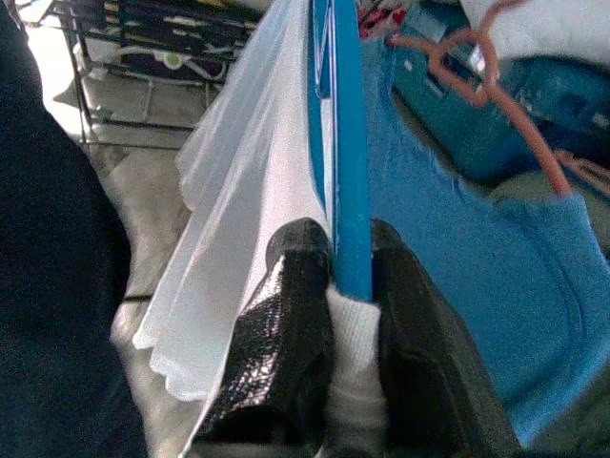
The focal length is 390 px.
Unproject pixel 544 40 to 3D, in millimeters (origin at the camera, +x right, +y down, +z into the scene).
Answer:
(393, -298, 634)

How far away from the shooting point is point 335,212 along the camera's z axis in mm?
78

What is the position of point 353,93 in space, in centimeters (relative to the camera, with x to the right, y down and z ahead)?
(1.2, -3.0, 9.1)

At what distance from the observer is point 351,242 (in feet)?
0.24

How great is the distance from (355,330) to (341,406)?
12mm

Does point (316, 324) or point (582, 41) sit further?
point (582, 41)

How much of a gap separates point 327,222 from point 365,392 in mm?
38

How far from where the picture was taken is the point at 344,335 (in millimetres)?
64

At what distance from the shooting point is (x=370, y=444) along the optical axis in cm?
6.3

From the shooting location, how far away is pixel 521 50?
66.3cm

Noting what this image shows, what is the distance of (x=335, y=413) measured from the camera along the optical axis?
0.06 m

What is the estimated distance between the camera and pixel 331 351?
0.06m

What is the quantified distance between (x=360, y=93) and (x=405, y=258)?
0.133 ft

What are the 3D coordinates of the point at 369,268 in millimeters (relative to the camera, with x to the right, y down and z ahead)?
(12, 8, 71)

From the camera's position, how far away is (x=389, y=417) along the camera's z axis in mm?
62

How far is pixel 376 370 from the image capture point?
0.206ft

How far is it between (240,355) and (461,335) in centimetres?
3.5
